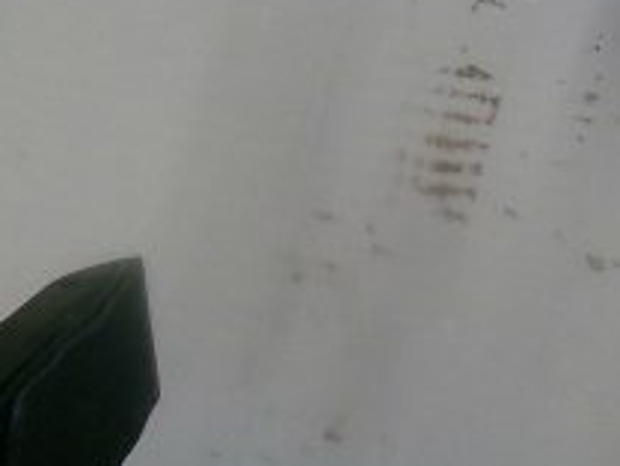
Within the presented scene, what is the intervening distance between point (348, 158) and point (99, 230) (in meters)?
0.13

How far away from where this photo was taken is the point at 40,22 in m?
0.34

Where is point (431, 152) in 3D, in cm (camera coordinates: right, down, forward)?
(5.7, -3.7, 29.8)

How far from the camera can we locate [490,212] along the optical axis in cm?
29.0

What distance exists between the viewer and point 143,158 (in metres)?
0.33

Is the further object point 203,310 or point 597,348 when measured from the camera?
point 203,310

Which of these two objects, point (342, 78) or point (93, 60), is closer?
point (342, 78)

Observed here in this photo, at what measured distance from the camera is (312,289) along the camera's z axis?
30.5 centimetres

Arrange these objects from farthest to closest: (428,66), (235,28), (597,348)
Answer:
(235,28), (428,66), (597,348)

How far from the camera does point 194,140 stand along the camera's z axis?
32.3 cm

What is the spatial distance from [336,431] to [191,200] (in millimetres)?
131

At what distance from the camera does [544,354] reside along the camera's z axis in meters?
0.28

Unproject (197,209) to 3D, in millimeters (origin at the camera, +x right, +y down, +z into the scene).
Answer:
(-54, -11, 320)

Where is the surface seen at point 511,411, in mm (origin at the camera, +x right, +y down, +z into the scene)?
(92, 81, 282)

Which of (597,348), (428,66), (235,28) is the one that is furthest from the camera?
(235,28)

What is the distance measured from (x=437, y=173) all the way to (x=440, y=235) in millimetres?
29

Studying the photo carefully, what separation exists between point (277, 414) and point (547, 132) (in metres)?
0.18

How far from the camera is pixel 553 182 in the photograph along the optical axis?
28.5cm

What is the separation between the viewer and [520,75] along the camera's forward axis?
0.957 ft

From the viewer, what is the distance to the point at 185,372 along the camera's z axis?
1.037 ft

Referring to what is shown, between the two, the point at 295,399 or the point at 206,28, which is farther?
the point at 206,28

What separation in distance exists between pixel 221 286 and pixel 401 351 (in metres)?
0.09
